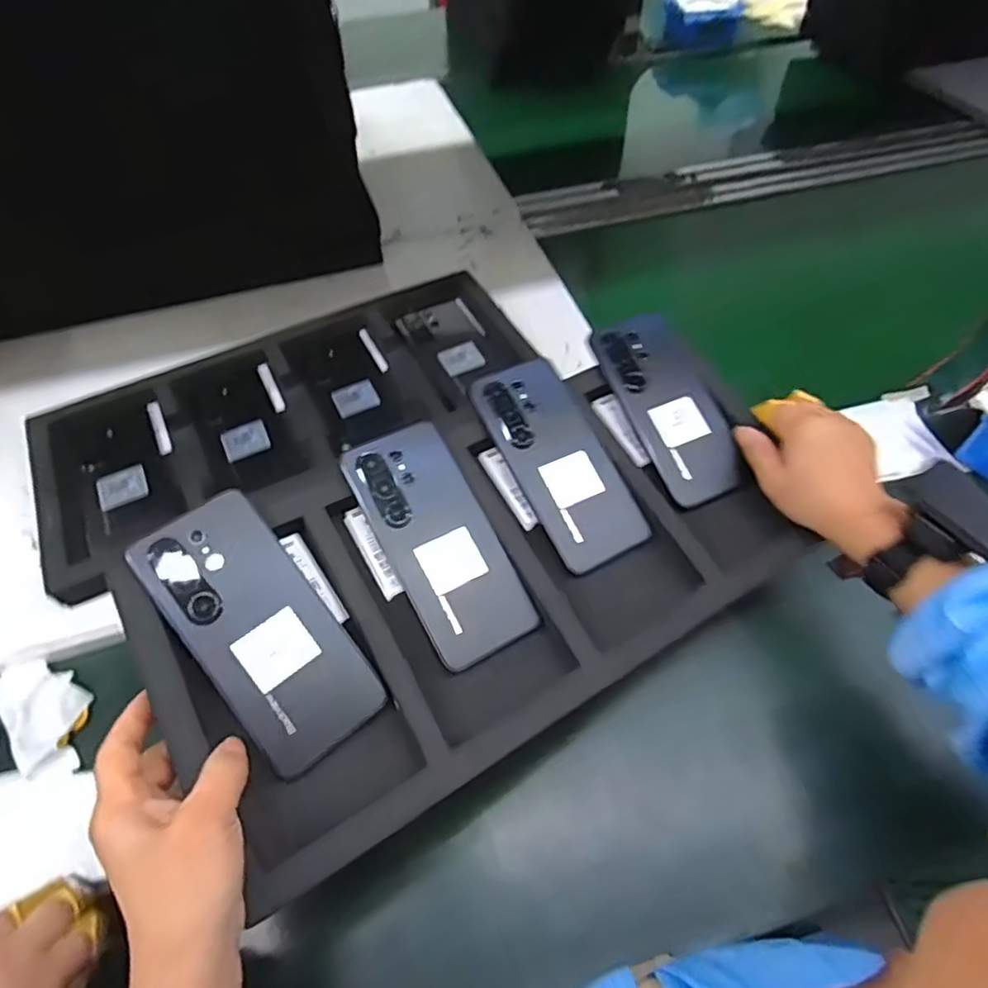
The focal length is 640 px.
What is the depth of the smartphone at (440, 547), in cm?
44.3
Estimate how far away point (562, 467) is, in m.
0.488
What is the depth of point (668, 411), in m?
0.524
